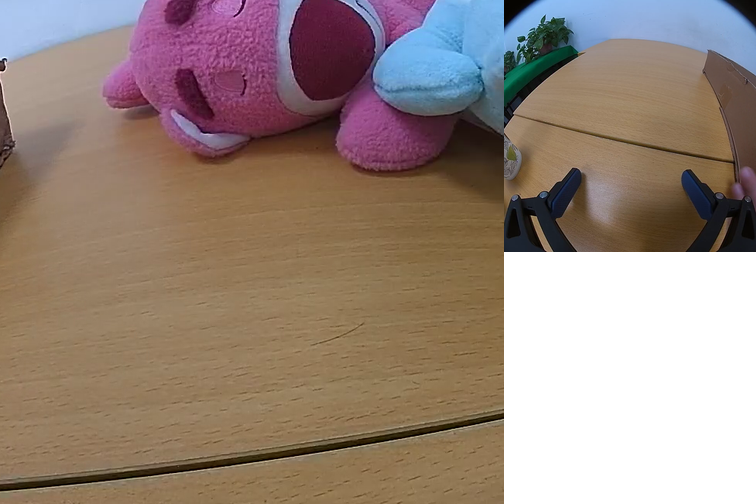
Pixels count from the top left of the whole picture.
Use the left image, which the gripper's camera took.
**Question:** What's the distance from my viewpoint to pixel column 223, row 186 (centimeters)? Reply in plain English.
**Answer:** The estimated depth of pixel column 223, row 186 from the camera is 22.3 centimeters.

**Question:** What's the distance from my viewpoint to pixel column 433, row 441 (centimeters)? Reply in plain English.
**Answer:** The estimated depth of pixel column 433, row 441 from the camera is 11.1 centimeters.

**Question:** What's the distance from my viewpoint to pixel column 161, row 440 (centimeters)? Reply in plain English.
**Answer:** The estimated depth of pixel column 161, row 440 from the camera is 12.2 centimeters.

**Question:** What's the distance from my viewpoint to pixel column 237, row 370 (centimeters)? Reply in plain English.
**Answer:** The estimated depth of pixel column 237, row 370 from the camera is 13.8 centimeters.

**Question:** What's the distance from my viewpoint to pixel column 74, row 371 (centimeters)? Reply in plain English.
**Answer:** The estimated depth of pixel column 74, row 371 from the camera is 14.6 centimeters.

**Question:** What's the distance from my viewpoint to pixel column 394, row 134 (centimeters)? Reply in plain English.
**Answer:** The estimated depth of pixel column 394, row 134 from the camera is 20.8 centimeters.

